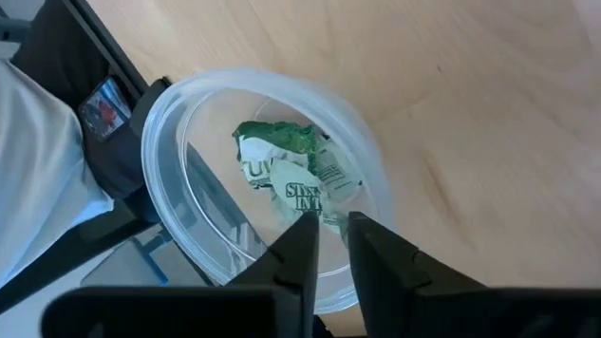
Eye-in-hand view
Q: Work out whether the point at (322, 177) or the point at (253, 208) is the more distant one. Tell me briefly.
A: The point at (253, 208), I'd say.
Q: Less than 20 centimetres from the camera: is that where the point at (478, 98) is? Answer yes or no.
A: Yes.
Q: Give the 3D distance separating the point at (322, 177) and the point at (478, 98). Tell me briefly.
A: They're about 7.0 centimetres apart.
